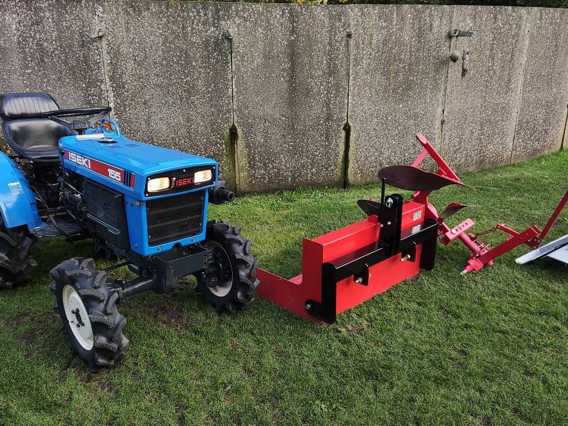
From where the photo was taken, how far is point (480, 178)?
22.9 ft

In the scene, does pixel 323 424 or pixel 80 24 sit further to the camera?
pixel 80 24

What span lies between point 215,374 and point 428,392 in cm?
120

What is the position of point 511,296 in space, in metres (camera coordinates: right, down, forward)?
(1.70, 0.62, 3.78)

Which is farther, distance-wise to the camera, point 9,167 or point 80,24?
point 80,24

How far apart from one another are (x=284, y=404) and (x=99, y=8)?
4377mm

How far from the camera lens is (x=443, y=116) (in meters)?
6.83

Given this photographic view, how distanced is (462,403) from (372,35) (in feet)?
15.3

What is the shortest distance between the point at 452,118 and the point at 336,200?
2181mm

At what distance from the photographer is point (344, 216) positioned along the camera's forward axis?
5.43 metres

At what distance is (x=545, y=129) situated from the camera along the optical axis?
8049 mm

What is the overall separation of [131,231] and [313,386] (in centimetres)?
138

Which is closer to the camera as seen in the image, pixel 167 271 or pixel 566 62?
pixel 167 271

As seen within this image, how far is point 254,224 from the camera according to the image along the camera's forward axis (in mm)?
5242

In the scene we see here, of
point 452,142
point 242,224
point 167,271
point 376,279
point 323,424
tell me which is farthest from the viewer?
point 452,142

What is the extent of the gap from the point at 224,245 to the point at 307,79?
127 inches

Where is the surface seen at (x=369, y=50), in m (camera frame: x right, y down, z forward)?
(1.01, -1.92, 6.18)

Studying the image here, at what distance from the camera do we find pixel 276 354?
3.13m

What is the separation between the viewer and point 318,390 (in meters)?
2.80

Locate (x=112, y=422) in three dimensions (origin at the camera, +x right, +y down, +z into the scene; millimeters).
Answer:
(-859, 1052, 2595)

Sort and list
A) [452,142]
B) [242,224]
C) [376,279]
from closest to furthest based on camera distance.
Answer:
[376,279], [242,224], [452,142]

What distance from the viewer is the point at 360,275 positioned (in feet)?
11.3

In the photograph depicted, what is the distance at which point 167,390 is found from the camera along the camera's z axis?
9.20ft
